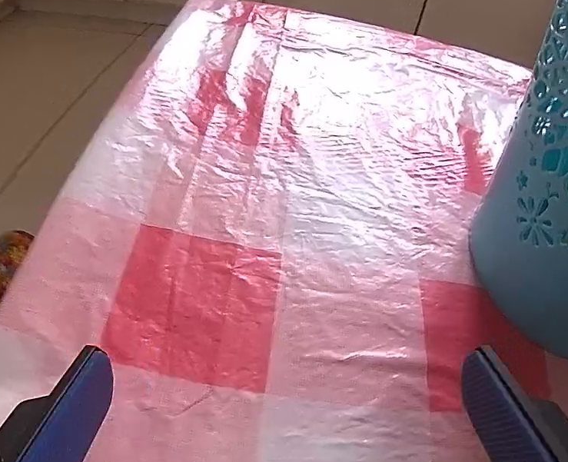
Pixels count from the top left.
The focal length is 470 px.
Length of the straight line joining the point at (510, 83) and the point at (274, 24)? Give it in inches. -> 7.0 in.
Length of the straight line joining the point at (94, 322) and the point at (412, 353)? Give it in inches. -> 4.3 in.
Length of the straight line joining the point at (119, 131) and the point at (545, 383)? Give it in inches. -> 8.1 in.
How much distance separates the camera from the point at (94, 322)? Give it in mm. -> 144 mm.
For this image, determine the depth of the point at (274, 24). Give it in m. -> 0.294 m.
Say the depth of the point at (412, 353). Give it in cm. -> 15.9 cm.
